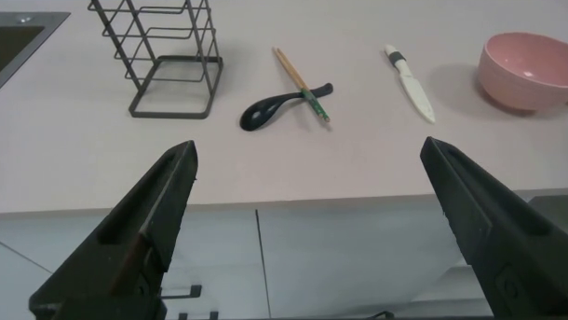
- the black spoon at x=270, y=105-the pink bowl at x=534, y=71 closer to camera: The black spoon.
- distant one of the spot at x=318, y=158, the sink at x=14, y=38: The sink at x=14, y=38.
- distance from the sink at x=14, y=38 to the white knife at x=412, y=83: 72.4 cm.
- the black spoon at x=270, y=105 → the spot at x=380, y=210 length: 20.7 cm.
- the white knife at x=412, y=83 distance to camera: 49.8 cm.
- lens-to-spot at x=335, y=238 distance: 48.6 cm.
